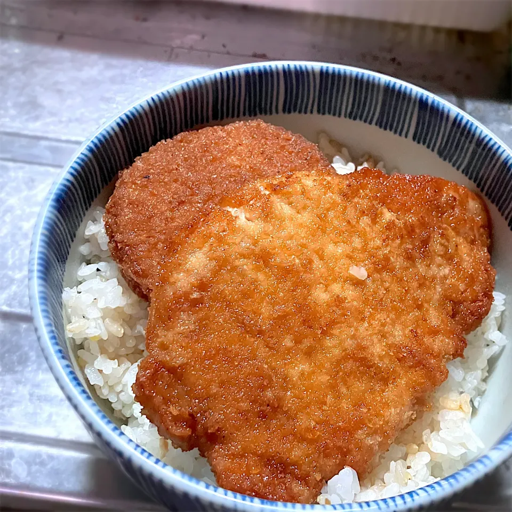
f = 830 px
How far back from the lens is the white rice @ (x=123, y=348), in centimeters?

~25.9 centimeters

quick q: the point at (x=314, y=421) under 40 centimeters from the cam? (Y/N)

Y

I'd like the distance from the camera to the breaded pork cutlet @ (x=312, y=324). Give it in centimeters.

~23.0 centimeters

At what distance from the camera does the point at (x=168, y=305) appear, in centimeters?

~23.0 centimeters

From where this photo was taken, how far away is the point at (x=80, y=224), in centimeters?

~26.1 centimeters

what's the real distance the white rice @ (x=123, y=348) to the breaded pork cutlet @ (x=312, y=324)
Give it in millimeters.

~65 millimeters

